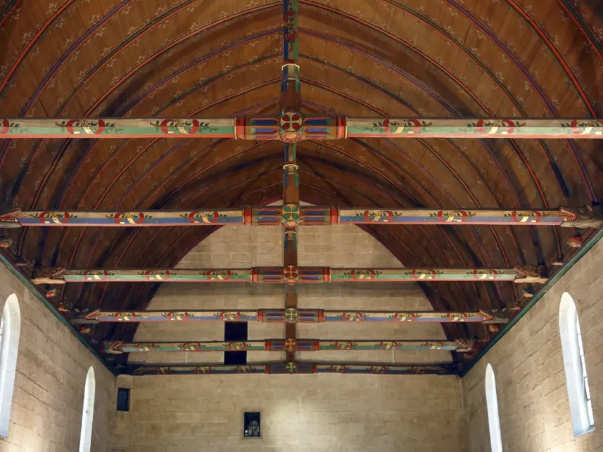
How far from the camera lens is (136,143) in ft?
63.5

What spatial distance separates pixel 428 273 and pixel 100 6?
30.9 ft

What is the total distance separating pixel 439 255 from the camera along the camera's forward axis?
946 inches

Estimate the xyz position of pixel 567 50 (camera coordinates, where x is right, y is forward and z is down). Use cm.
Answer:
(487, 1408, -321)

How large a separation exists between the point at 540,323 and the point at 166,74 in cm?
1065

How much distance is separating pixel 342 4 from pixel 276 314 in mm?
8284

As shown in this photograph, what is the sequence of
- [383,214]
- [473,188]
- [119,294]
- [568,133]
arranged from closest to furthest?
1. [568,133]
2. [383,214]
3. [473,188]
4. [119,294]

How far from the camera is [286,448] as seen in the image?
2475 centimetres

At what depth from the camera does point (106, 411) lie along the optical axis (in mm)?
23915

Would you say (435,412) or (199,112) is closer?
(199,112)

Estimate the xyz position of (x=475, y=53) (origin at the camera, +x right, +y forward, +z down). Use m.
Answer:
(3.72, 16.35, -3.69)

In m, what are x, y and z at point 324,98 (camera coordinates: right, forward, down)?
(0.65, 21.46, -3.57)

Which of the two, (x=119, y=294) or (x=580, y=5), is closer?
(x=580, y=5)

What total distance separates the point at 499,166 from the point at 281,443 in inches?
476

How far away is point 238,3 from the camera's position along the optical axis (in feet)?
57.7

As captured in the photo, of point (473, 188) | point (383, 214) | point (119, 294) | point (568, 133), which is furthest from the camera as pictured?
point (119, 294)

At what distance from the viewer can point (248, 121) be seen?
43.7 feet

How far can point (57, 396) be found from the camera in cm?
1943

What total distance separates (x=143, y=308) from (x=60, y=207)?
8668 millimetres

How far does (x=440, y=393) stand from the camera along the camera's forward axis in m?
25.4

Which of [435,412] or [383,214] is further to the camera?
[435,412]

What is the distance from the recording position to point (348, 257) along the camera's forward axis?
26.4 metres

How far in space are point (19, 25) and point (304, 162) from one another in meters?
12.4
